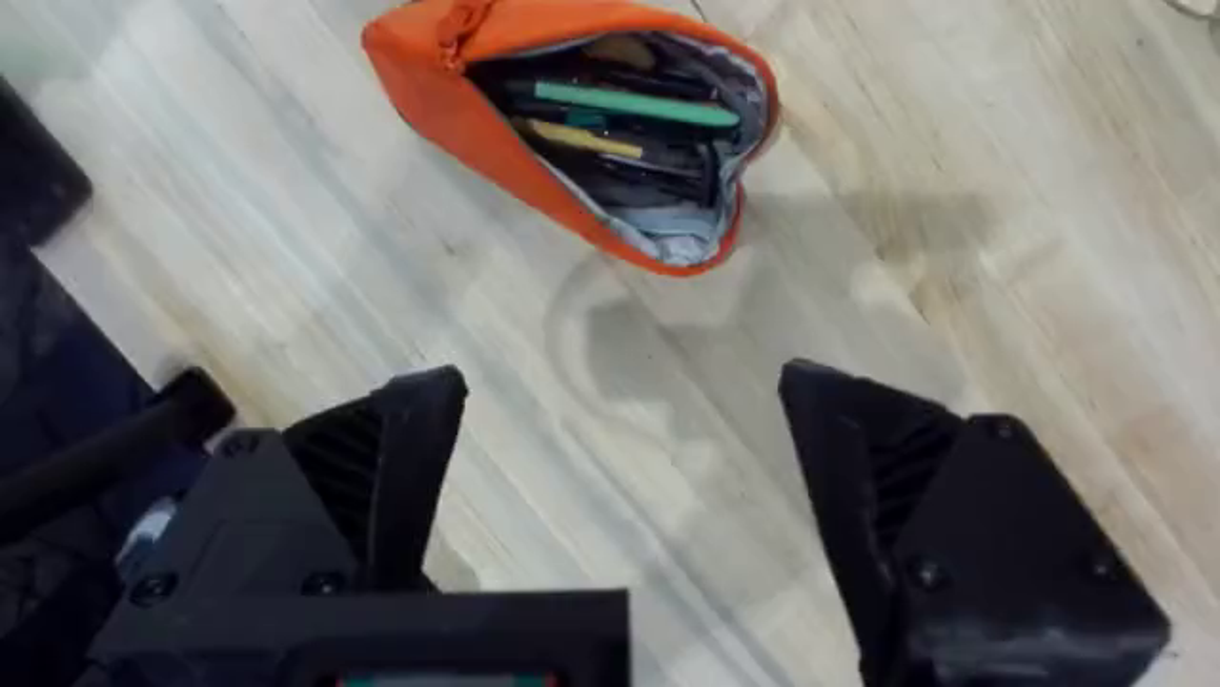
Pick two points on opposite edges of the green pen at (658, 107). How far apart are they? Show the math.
Physical size ≈ 11.4 cm
Opposite edges: (534, 89), (739, 119)
Size in pixels = sqrt((739 - 534)^2 + (119 - 89)^2) = 207 px
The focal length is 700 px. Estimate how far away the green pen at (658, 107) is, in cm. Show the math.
Depth = focal length * physical size / size in pixels = 700 * 11.4 / 207 = 38.6 cm
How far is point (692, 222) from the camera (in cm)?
38.7
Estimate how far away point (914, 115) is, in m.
0.41
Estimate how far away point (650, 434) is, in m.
0.46
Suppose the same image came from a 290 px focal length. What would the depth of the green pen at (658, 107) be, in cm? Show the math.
Depth = focal length * physical size / size in pixels = 290 * 11.4 / 207 = 16.0 cm
